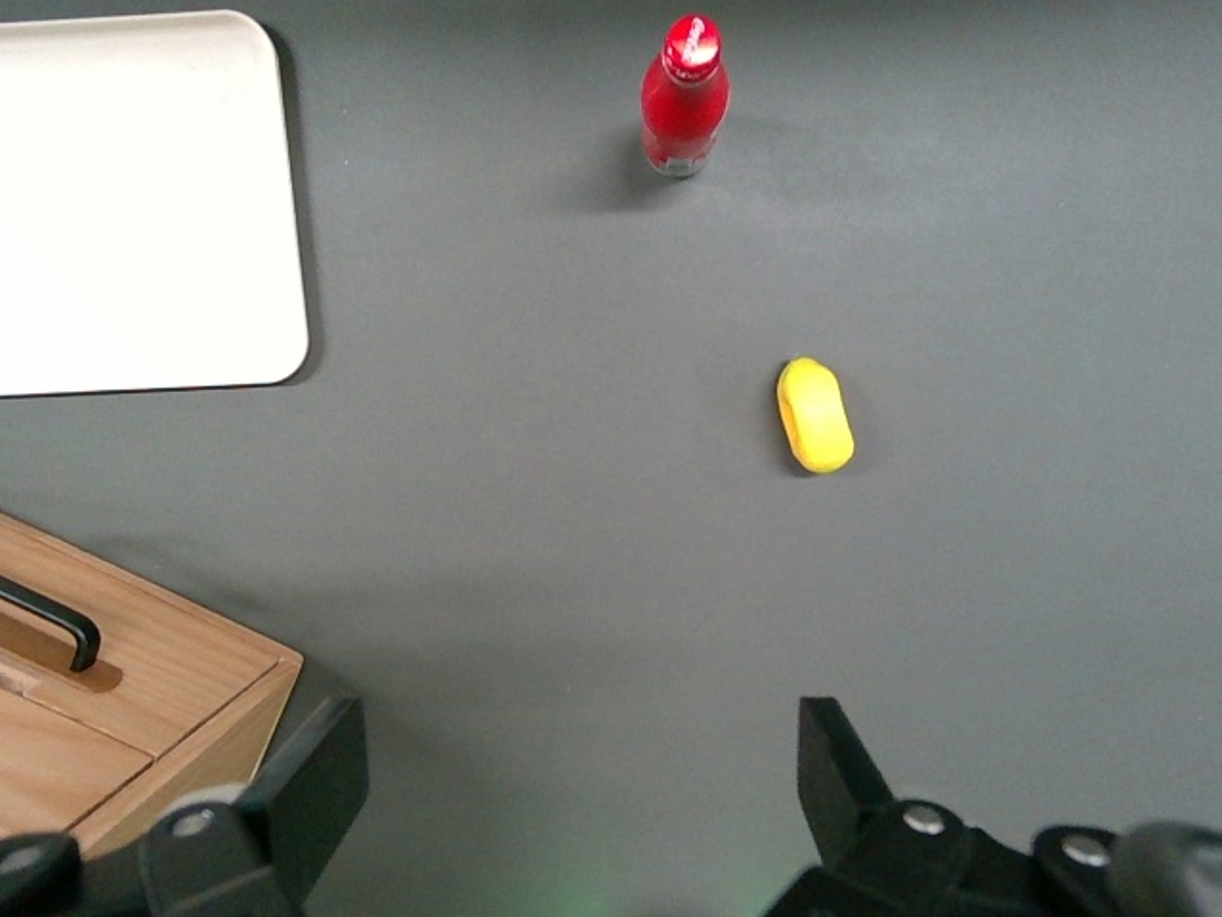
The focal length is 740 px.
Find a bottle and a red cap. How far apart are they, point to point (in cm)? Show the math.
Bottle: pixel (684, 86), depth ≈ 37.8 cm
Red cap: pixel (694, 39), depth ≈ 35.9 cm
Offset in the image plane ≈ 1.5 cm
Depth offset = 37.8 − 35.9 = 1.9 cm
Straight-line distance = √(offset in the image plane² + depth offset²) = √(1.5² + 1.9²) = 2.4 cm
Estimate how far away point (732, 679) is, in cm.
59.0
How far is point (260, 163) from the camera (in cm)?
53.9
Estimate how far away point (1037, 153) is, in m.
0.528
